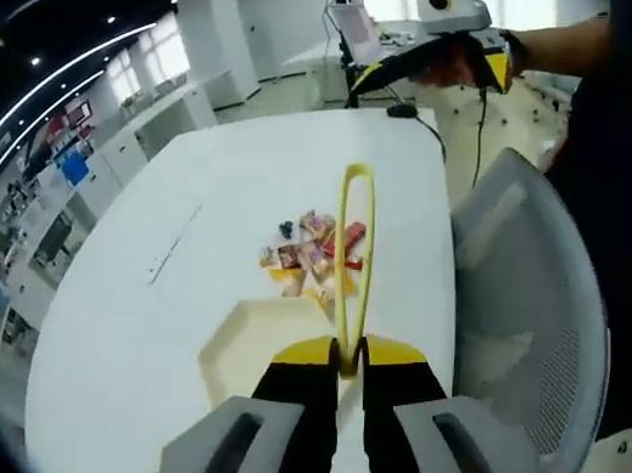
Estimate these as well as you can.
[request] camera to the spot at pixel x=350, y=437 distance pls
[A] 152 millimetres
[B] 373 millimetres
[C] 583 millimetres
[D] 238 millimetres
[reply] [D]
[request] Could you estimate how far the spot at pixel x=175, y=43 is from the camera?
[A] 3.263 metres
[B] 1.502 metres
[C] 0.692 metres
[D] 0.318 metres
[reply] [A]
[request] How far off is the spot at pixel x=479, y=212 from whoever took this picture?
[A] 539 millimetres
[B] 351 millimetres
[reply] [B]
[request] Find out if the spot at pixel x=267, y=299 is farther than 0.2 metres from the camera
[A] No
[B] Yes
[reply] [B]
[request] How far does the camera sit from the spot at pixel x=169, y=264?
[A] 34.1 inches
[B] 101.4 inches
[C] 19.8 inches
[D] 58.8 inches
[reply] [C]
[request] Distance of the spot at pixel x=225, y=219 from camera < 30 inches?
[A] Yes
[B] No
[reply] [A]
